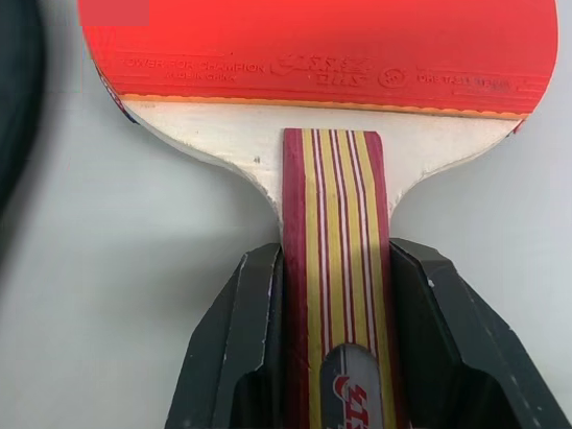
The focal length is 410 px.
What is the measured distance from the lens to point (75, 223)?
0.112 m

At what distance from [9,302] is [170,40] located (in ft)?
0.260

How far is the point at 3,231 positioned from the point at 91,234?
0.023 meters

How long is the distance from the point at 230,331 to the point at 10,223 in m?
0.082

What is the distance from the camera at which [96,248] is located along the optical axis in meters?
0.110

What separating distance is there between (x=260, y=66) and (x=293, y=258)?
0.172ft

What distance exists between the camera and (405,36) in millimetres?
112

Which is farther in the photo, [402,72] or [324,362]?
[402,72]

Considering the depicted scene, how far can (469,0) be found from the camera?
0.116m

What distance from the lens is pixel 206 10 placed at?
0.106 m

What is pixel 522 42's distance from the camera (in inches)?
4.61

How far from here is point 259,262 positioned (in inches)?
3.22

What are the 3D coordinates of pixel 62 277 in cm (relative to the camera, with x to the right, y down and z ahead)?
(-5.9, 1.7, 10.7)

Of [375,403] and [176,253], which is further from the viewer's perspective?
[176,253]

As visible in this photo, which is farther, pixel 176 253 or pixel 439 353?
pixel 176 253

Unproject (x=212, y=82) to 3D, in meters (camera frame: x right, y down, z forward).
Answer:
(-0.019, -0.033, 0.104)

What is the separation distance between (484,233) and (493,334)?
0.067 metres

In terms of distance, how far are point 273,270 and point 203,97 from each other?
0.050 metres

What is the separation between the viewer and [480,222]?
126mm

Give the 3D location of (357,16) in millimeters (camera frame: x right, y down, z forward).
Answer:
(19, -54, 111)

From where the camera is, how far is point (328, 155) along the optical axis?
3.82 inches
